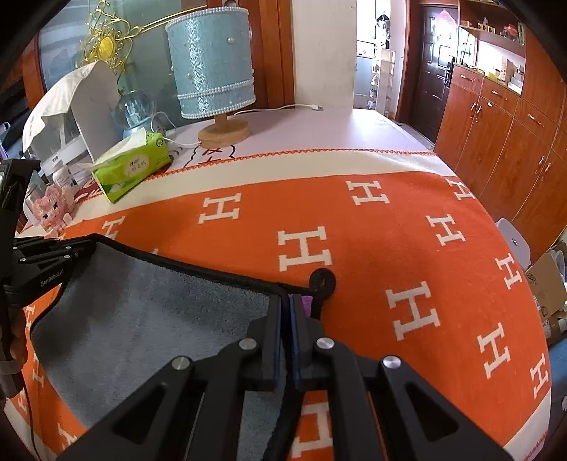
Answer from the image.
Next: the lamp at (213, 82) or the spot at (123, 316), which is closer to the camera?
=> The spot at (123, 316)
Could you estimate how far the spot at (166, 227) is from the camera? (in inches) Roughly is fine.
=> 9 inches
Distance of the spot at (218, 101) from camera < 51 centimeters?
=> Yes
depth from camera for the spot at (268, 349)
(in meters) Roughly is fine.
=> 0.07 meters
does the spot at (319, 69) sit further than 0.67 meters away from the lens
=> No
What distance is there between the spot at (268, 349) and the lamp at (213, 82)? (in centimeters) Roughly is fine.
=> 34 centimeters
